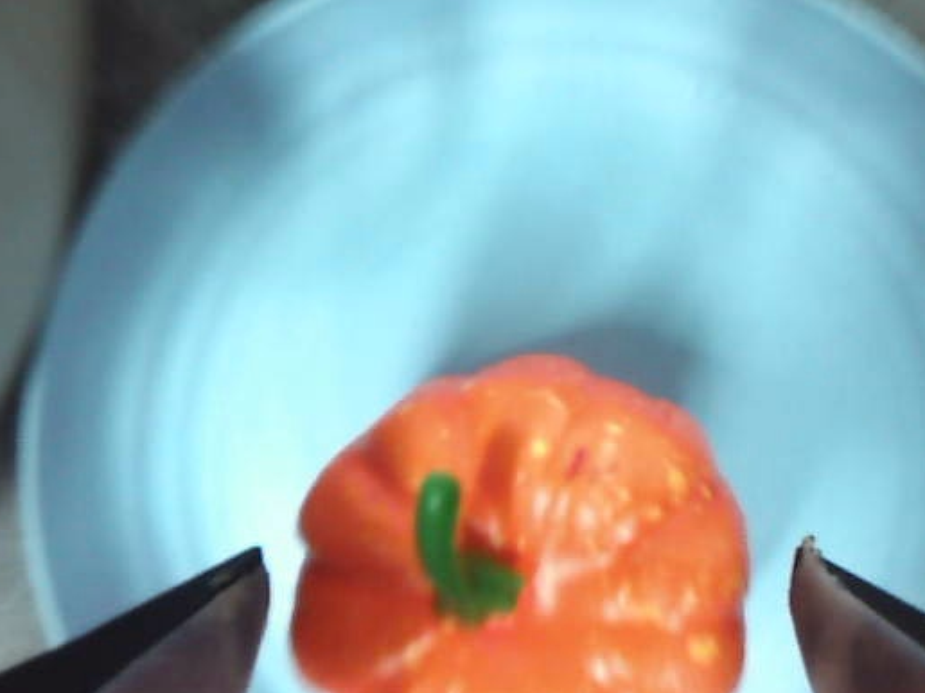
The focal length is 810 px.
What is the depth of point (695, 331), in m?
0.171
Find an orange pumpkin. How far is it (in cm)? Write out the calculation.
Location: (546, 625)
Opposite edges: (294, 611), (746, 560)
Apparent span = √((746 - 294)² + (611 - 560)²) = 455 px
Physical span ≈ 7.1 cm
Depth = focal length · physical span / apparent span = 810 · 7.1 / 455 = 12.6 cm
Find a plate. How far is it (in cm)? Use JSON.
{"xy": [715, 191], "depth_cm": 16.6}
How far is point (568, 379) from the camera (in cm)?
12.9
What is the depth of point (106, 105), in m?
0.172
